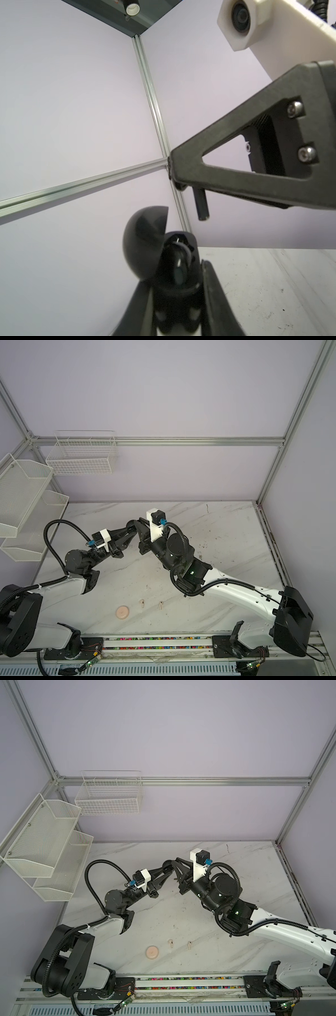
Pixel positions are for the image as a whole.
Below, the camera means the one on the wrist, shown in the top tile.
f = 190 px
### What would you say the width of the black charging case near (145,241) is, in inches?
0.8

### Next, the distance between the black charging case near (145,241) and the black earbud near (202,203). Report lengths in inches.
1.3

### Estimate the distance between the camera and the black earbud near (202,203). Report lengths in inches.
3.8

